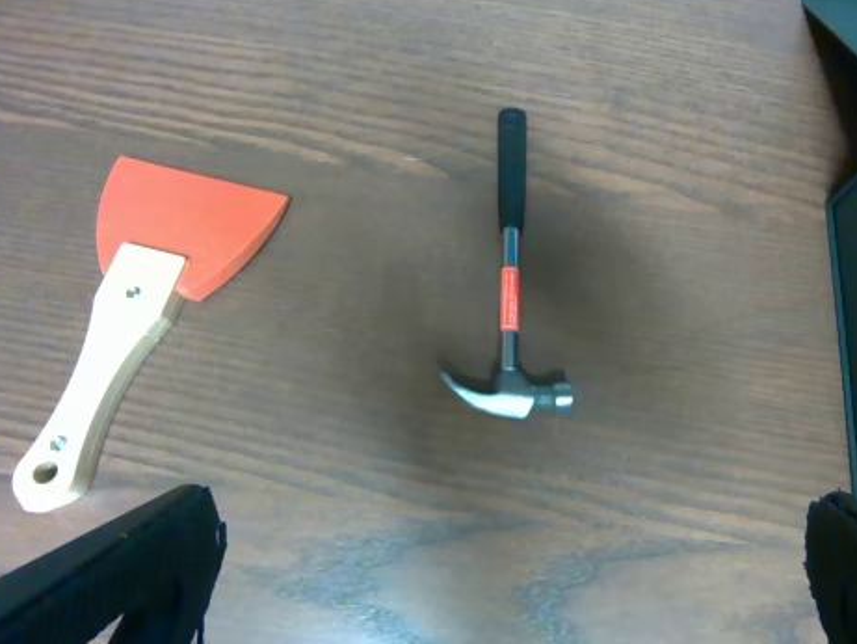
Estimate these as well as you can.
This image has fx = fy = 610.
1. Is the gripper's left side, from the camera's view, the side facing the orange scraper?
yes
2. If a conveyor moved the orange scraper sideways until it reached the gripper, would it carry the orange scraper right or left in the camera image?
right
